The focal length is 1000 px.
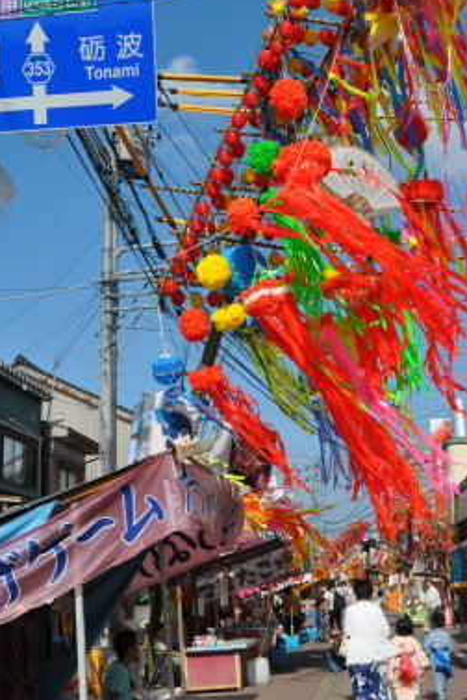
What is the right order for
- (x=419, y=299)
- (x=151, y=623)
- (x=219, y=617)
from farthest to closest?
1. (x=219, y=617)
2. (x=151, y=623)
3. (x=419, y=299)

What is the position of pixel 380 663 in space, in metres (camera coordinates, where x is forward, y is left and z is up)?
(12.18, -1.81, -3.85)

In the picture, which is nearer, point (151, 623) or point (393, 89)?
point (393, 89)

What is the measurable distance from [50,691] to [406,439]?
4.79 meters

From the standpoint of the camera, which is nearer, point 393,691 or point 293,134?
point 293,134

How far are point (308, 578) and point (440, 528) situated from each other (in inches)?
793

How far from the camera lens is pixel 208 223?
9818 millimetres

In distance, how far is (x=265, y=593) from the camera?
28300 millimetres

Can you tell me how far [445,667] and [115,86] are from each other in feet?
33.9

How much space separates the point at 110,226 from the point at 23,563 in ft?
35.9

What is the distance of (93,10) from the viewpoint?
7585 millimetres

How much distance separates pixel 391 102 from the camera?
27.2 ft

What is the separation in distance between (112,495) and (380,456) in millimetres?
2155

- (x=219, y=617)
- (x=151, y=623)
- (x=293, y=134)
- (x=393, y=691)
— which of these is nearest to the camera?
(x=293, y=134)

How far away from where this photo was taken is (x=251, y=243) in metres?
9.28

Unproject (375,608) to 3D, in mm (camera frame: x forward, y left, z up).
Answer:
(12146, -1735, -3161)

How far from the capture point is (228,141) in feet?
30.1

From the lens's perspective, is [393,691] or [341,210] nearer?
[341,210]

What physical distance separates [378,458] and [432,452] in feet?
2.02

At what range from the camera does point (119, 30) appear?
7504 millimetres

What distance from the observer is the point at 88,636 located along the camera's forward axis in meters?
9.51

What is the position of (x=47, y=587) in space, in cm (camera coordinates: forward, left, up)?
(693, 128, -164)

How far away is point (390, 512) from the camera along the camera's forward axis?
808 centimetres
